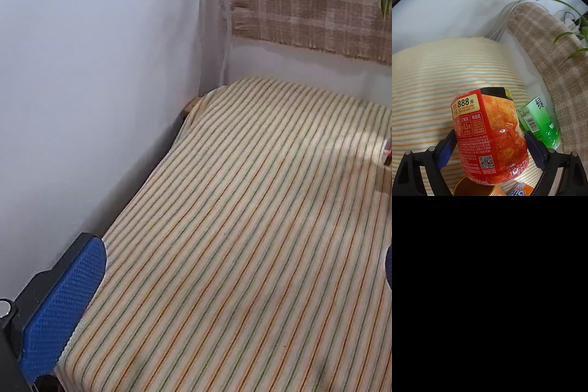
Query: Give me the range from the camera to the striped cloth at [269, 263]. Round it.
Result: 28 cm
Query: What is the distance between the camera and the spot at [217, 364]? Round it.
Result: 22 cm
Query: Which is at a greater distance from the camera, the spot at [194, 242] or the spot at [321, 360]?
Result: the spot at [194, 242]
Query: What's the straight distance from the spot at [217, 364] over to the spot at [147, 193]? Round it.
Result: 19 cm
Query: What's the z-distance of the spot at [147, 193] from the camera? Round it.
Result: 35 cm
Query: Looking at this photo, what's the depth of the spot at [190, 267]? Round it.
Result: 28 cm
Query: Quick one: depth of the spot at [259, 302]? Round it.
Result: 25 cm
